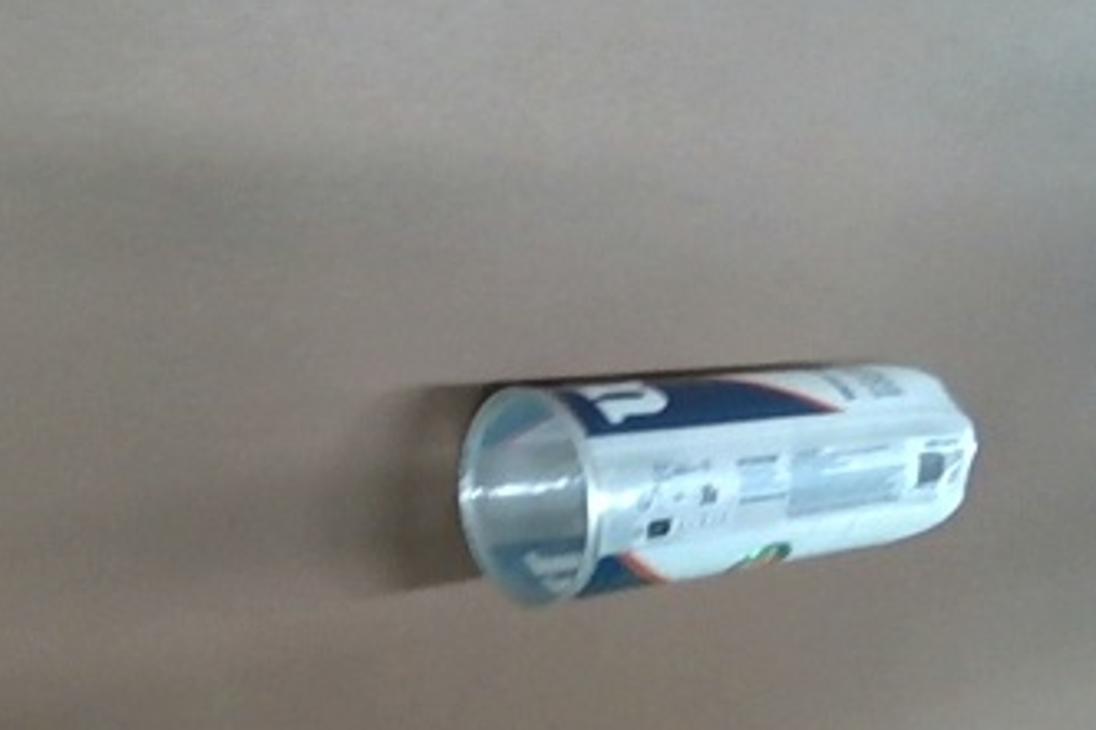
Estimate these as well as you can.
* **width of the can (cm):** 7.1
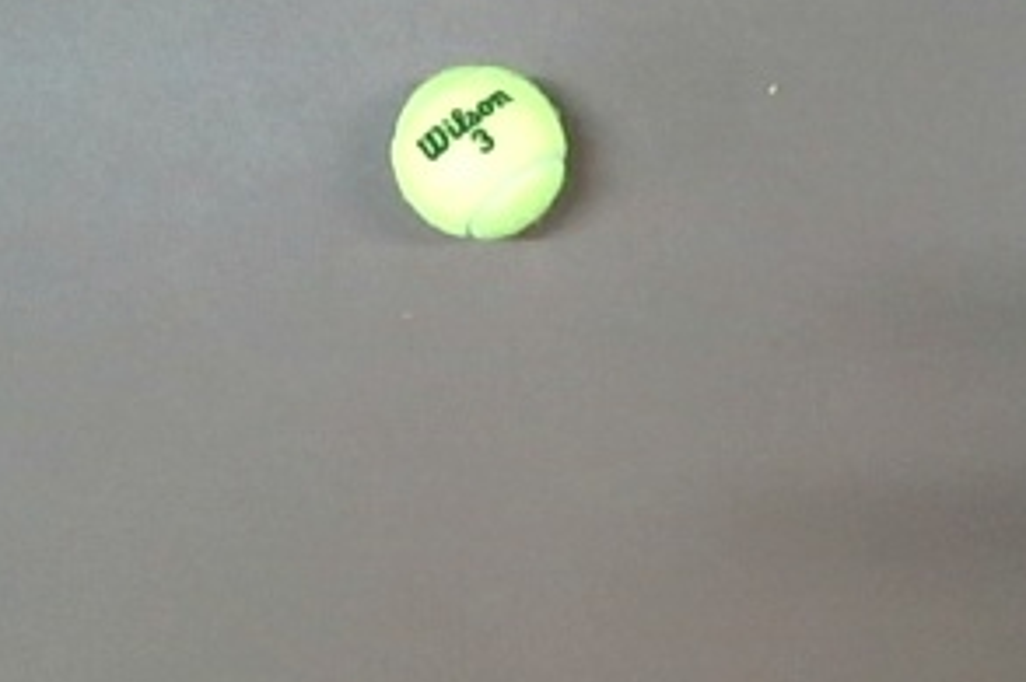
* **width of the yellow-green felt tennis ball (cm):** 6.8
